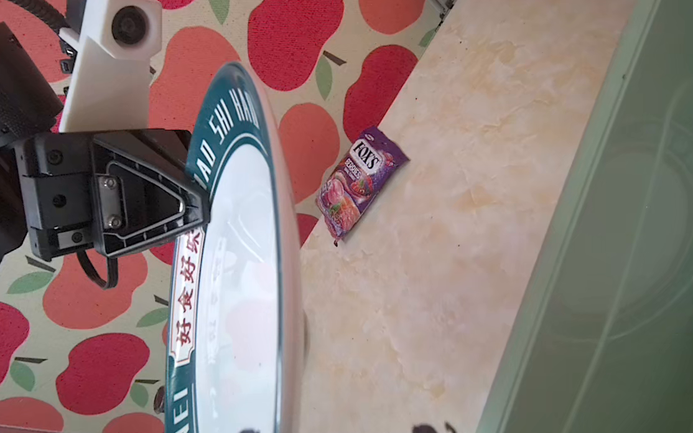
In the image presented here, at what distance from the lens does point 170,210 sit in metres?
0.235

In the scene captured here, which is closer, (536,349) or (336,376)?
(536,349)

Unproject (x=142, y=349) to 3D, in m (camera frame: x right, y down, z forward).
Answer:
(-0.389, 0.237, 0.783)

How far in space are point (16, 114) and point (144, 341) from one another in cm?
61.1

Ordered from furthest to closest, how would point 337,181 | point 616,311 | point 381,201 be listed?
point 337,181, point 381,201, point 616,311

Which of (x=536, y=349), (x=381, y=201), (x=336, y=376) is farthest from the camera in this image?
(x=381, y=201)

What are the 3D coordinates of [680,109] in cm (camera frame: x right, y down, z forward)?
(17.9, -5.4, 22.9)

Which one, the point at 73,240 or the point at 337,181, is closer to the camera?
the point at 73,240

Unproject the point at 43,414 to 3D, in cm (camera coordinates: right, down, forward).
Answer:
(-55.6, 33.9, 75.2)

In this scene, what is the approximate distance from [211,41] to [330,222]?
31.3 cm

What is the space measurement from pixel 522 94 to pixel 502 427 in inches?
16.12

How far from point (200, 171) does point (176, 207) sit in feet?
0.136

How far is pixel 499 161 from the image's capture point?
1.623 ft

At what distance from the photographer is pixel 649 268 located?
233 mm

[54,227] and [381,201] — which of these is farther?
[381,201]

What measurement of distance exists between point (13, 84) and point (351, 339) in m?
0.447

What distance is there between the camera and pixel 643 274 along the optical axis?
0.760 ft

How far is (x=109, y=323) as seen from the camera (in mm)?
733

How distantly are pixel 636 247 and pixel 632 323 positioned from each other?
0.039m

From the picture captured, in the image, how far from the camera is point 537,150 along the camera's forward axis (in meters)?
0.461

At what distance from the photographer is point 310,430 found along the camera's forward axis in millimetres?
564

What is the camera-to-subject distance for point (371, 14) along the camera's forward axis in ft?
2.313

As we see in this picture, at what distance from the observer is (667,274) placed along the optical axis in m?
0.243
